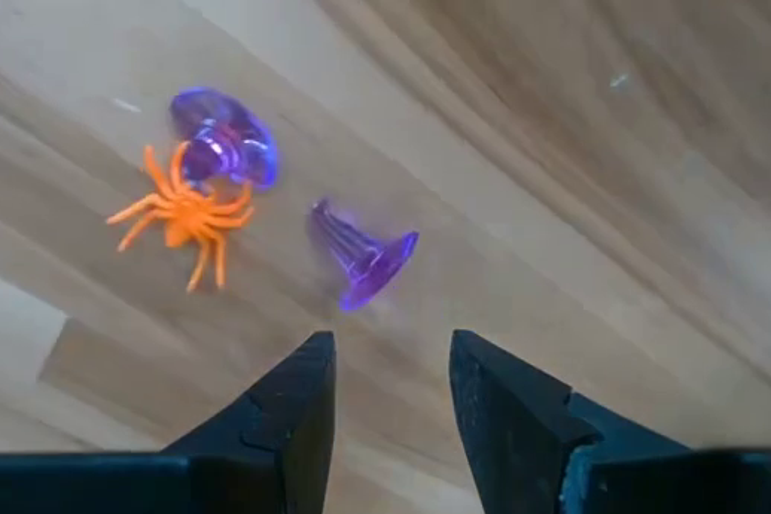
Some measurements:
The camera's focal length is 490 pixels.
- From the camera's view, which way should the gripper move to get away from the orange spider: right or left?
a: left b: right
- b
- Viewed in portrait after an anticlockwise quarter-turn, does the orange spider lie toward the bottom or top?
a: top b: bottom
- b
